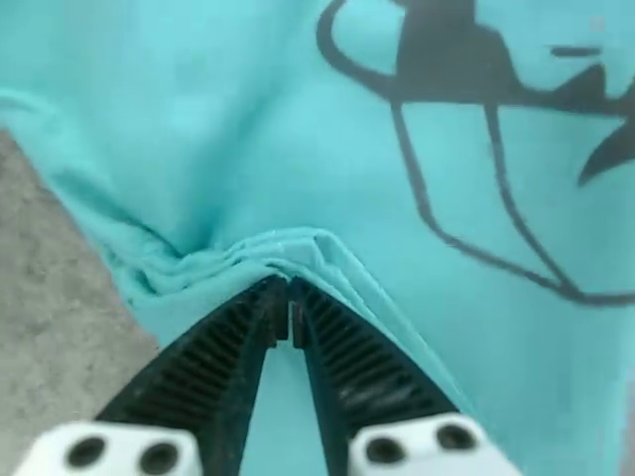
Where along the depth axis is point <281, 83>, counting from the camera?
11.5 centimetres

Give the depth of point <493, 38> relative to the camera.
10.8 centimetres

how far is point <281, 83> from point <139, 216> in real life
5.5 centimetres

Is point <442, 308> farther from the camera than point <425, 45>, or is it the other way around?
point <442, 308>

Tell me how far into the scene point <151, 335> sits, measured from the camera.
14.5 centimetres

